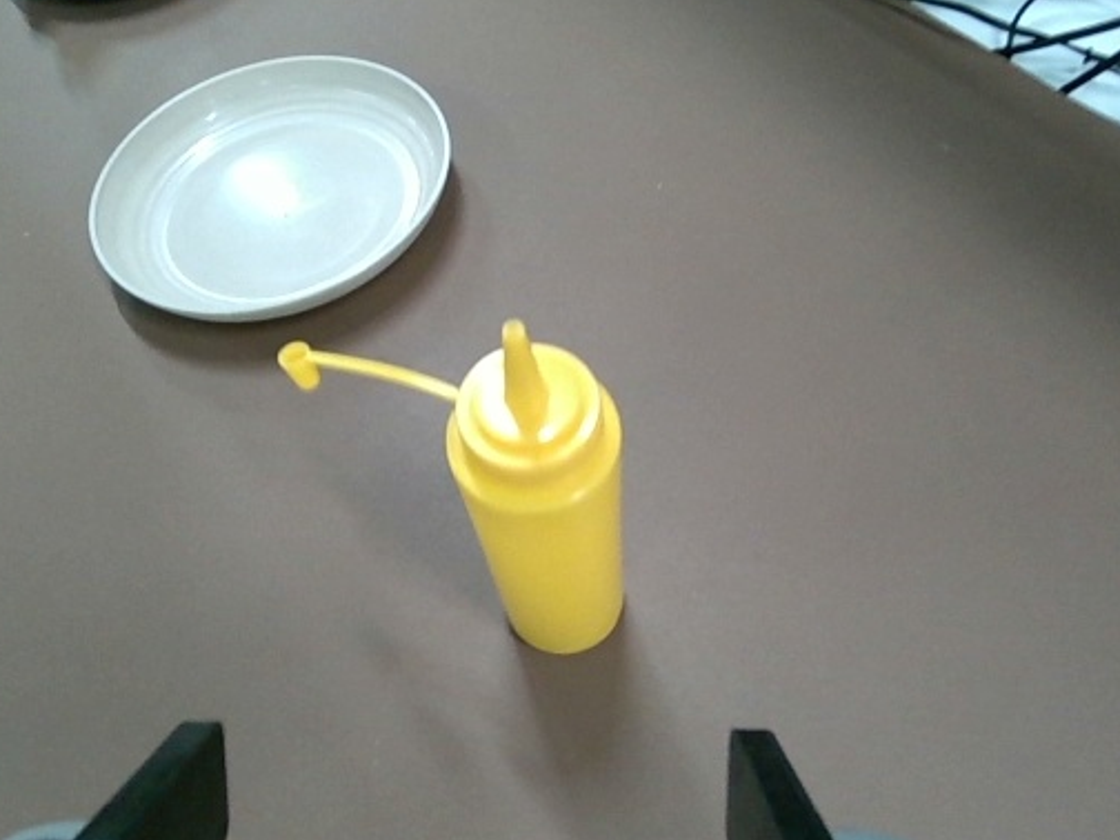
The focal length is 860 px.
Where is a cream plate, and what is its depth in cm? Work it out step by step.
Pixel: (270, 187)
Endpoints: (94, 248), (446, 131)
Size in the image = sqrt((446 - 94)^2 + (248 - 131)^2) = 371 px
Actual size: about 19.8 cm
Distance from the camera = focal length * actual size / size in the image = 860 * 19.8 / 371 = 45.9 cm
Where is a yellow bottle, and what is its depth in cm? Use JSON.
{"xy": [541, 501], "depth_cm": 22.4}
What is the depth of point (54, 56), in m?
0.585
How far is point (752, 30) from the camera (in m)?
0.533
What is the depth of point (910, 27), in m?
0.521
